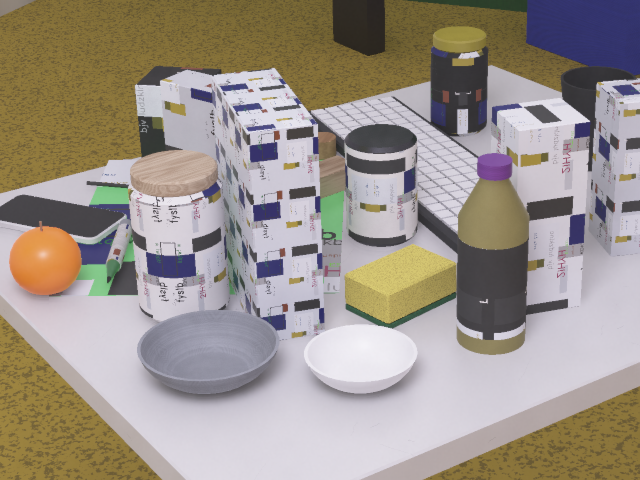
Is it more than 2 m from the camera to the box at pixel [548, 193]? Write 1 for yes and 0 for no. 0
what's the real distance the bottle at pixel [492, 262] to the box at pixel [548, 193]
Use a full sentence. In the real scene, the bottle at pixel [492, 262] and the box at pixel [548, 193] are separated by 0.10 m, point to point.
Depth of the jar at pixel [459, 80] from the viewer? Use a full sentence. From where the picture was taken, the jar at pixel [459, 80] is about 1.69 m away.
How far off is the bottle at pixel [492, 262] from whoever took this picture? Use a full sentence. The range from the camera to the bottle at pixel [492, 262] is 1.21 m.
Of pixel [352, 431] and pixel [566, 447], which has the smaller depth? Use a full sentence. Between pixel [566, 447] and pixel [352, 431], the nearer to the camera turns out to be pixel [352, 431].
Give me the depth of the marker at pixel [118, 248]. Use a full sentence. From where the picture was taken, the marker at pixel [118, 248] is about 1.44 m away.
